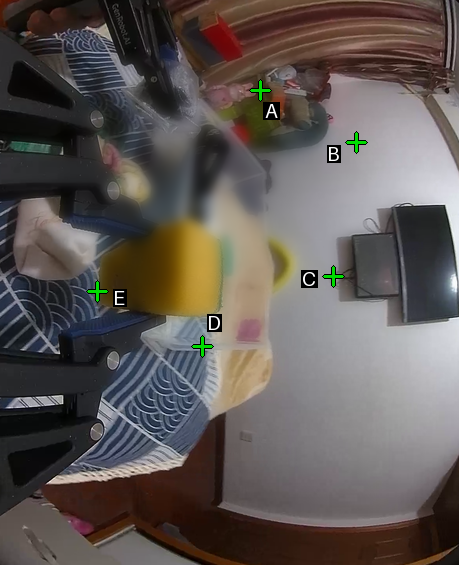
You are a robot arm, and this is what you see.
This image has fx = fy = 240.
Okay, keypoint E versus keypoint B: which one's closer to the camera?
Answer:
keypoint E
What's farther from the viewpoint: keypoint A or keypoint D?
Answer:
keypoint A
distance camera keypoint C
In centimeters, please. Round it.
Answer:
145 centimetres
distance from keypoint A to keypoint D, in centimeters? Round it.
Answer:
174 centimetres
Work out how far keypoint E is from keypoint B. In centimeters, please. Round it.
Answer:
195 centimetres
